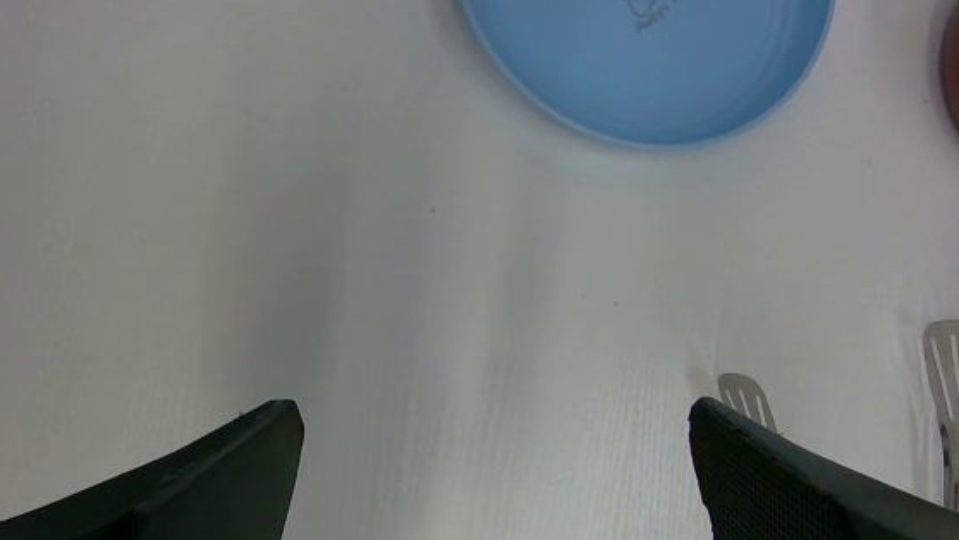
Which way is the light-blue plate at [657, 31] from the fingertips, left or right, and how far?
It's 86 mm to the right.
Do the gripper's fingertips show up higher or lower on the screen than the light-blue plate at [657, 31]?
The gripper's fingertips are lower in the shot.
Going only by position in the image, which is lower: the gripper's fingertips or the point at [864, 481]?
In the image, the point at [864, 481] appears lower than the gripper's fingertips.
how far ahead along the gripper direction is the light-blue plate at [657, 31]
Approx. 262 mm.
